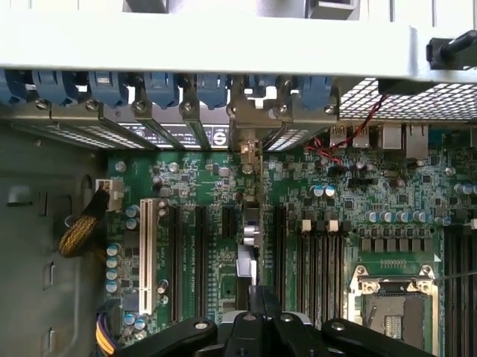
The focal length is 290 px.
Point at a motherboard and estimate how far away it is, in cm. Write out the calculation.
Location: (352, 248)
Endpoints: (108, 236), (445, 245)
Span in pixels = √((445 - 108)² + (245 - 236)²) = 337 px
Physical span ≈ 27.5 cm
Depth = focal length · physical span / span in pixels = 290 · 27.5 / 337 = 23.7 cm
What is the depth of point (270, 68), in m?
0.08
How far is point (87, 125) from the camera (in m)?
0.13
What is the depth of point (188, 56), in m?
0.08
